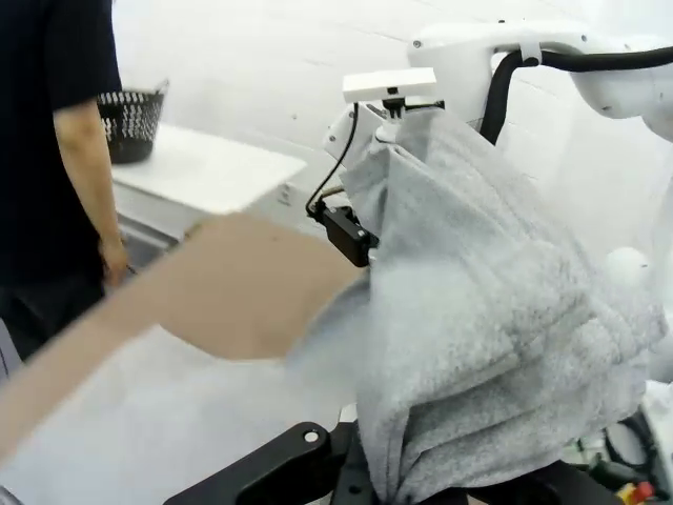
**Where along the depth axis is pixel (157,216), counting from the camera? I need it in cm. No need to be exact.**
199

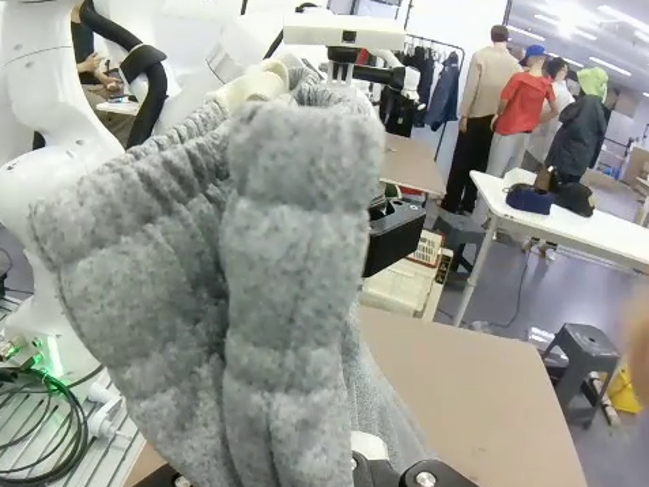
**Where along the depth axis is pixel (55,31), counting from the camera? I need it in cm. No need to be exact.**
59

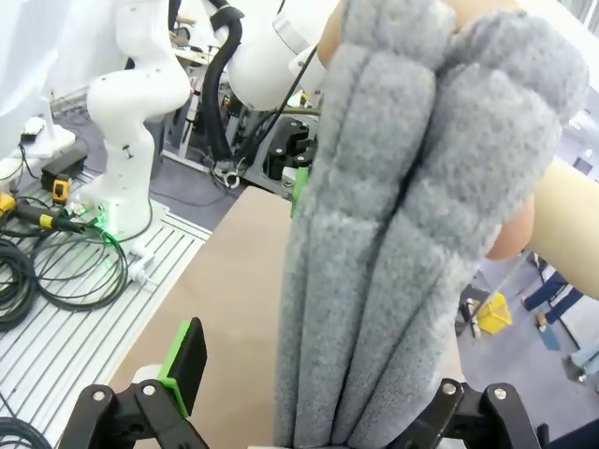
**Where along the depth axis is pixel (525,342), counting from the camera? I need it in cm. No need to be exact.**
238

